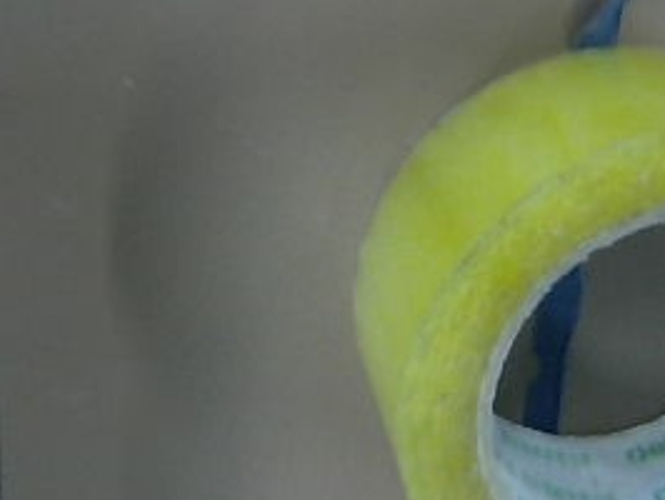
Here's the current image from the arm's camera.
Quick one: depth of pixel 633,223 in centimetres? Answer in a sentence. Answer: From the lens, pixel 633,223 is about 20.7 cm away.
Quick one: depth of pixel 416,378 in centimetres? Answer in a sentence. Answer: From the lens, pixel 416,378 is about 21.5 cm away.
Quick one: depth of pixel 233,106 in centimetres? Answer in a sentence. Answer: From the lens, pixel 233,106 is about 23.9 cm away.
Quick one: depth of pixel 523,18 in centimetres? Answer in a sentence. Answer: From the lens, pixel 523,18 is about 24.0 cm away.
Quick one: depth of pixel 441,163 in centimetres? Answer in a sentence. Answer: From the lens, pixel 441,163 is about 23.4 cm away.
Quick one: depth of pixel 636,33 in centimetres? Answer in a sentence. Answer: From the lens, pixel 636,33 is about 24.4 cm away.
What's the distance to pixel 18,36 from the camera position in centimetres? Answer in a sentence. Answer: The camera's distance to pixel 18,36 comes out to 22.7 cm.
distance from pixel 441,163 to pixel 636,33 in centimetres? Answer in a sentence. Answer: The Euclidean distance from pixel 441,163 to pixel 636,33 measures 5.1 cm.
